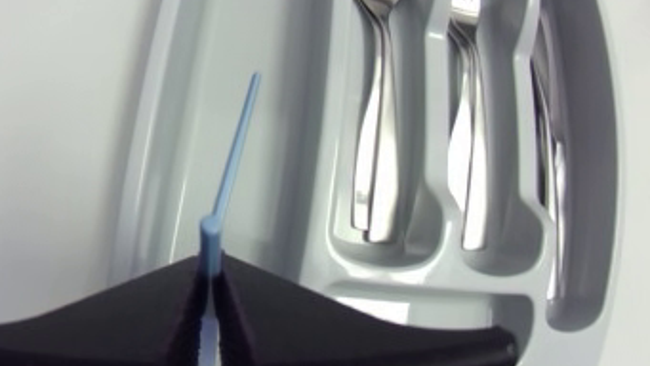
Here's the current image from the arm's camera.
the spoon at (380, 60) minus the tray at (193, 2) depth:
43 millimeters
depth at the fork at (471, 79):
267 millimeters
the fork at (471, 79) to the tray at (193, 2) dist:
178 millimeters
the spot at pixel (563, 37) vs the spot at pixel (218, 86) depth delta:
40 millimeters
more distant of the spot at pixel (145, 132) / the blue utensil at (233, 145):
the blue utensil at (233, 145)
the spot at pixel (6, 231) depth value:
200 millimeters
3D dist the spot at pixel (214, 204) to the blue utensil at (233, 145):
34 millimeters
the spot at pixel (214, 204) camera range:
225 millimeters
